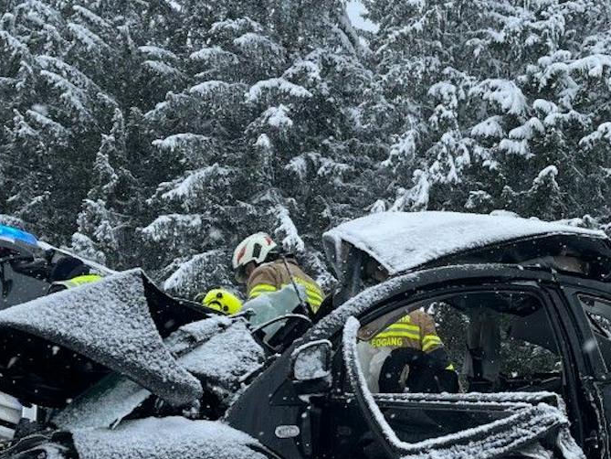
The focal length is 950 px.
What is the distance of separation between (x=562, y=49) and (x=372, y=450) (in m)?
18.0

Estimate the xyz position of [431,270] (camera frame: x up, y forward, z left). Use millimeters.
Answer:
(-185, 4316, -575)

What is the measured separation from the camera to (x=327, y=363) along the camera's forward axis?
145 inches

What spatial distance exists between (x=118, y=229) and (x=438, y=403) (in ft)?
68.4

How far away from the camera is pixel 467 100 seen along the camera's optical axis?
19.8 m

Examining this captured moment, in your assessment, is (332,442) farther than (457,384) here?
No

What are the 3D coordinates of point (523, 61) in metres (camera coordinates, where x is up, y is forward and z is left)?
(3.64, 20.47, -4.73)

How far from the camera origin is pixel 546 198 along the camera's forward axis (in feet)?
62.8

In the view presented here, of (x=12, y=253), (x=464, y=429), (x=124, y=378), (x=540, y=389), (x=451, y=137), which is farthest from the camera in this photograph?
(x=451, y=137)

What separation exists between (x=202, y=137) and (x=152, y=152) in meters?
3.68

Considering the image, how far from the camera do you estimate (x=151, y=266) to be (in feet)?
78.3

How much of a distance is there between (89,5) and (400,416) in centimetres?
2528

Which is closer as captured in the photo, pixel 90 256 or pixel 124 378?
pixel 124 378

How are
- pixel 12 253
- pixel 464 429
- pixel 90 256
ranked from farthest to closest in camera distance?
pixel 90 256 > pixel 12 253 > pixel 464 429

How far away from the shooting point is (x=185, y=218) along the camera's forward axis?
21.0 metres

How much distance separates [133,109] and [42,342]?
21292mm

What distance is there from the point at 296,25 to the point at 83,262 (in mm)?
12323

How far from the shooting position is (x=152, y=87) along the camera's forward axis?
26.0 metres

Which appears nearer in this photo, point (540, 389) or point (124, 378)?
point (124, 378)

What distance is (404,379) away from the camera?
4.96 m

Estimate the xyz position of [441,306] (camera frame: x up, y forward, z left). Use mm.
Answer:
(-405, 4950, -713)

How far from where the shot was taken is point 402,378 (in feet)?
16.2

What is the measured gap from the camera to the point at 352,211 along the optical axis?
21.4 meters
